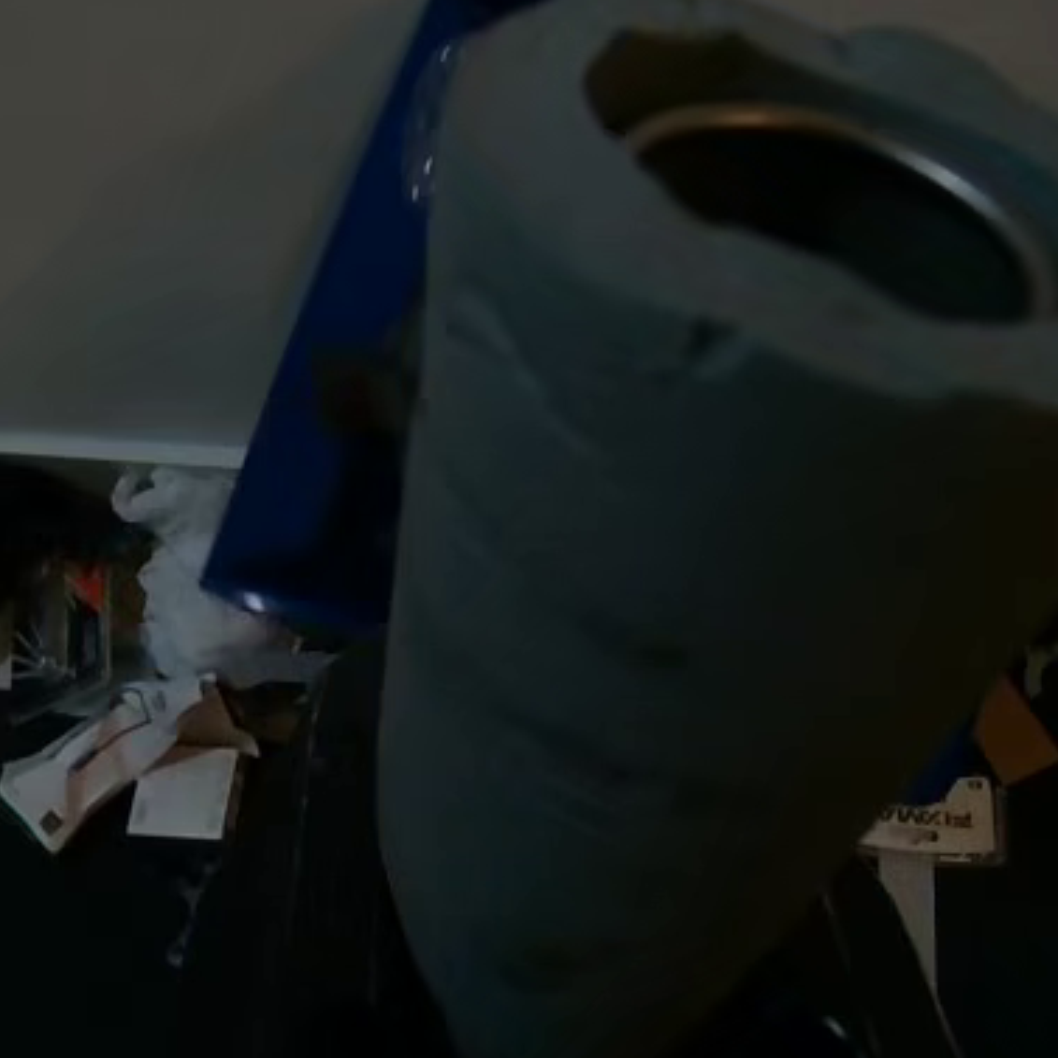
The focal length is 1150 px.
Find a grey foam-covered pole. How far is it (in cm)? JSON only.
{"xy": [742, 512], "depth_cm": 4.8}
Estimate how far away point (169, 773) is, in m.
0.706
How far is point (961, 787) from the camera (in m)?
0.630
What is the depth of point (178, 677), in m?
0.728
